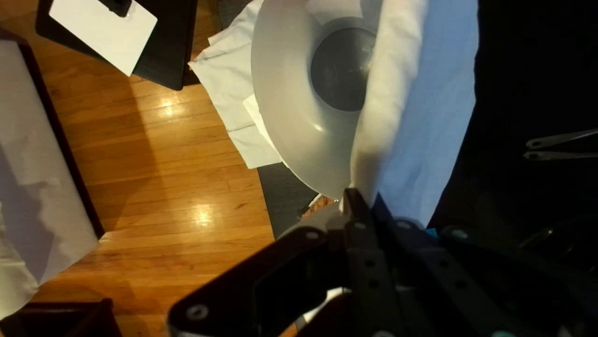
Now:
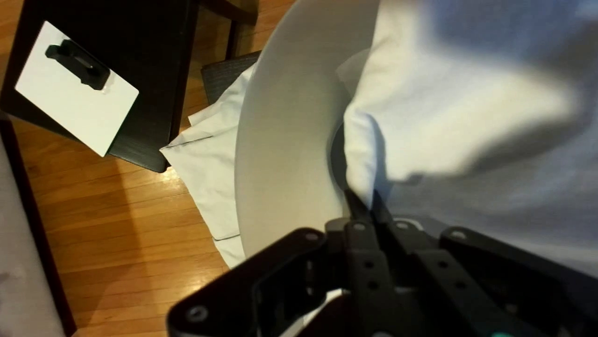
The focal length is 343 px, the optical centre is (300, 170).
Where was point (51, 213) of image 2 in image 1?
[74, 133]
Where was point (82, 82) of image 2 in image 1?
[108, 9]
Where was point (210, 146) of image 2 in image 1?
[225, 60]
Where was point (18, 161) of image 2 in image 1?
[41, 84]
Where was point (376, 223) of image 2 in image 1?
on the gripper
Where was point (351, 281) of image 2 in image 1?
on the gripper
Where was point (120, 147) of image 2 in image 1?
[143, 67]
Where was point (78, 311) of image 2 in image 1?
[104, 217]
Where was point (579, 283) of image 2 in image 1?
on the gripper
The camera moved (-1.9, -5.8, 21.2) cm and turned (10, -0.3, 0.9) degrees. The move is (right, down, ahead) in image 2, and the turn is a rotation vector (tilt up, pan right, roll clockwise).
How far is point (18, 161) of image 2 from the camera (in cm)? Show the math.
In image 1: (41, 84)
Lens distortion: small
Corrected for the turn = (41, 84) rotated by (-10, 0.3, -0.9) degrees = (50, 150)
Parallax in x = 50 − 18 = 32 px
Pixels from centre = 50 − 300 = -250 px
Depth = (focal length × move right − pixels from centre × move ahead) / parallax = (343 × (-1.9) − (-250) × 21.2) / 32 = (-651.7 − (-5300)) / 32 = 4648.3 / 32 = 145.3 cm
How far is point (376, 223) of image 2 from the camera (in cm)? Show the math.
In image 1: it moves with the camera, so can't triangulate
Depth by eye ≈ 13.6 cm
